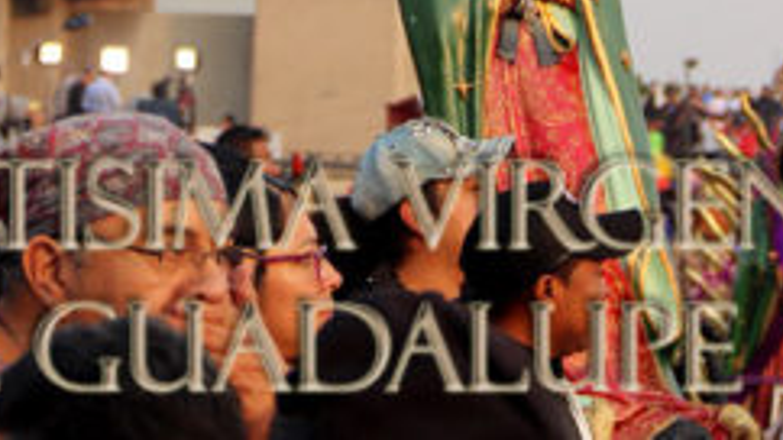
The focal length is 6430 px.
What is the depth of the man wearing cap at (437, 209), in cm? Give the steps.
Opposite edges: (445, 123), (402, 289)
Real size: about 29.7 cm
Size in the image = sqrt((445 - 402)^2 + (289 - 123)^2) = 171 px
Depth = focal length * real size / size in the image = 6430 * 29.7 / 171 = 1116.8 cm
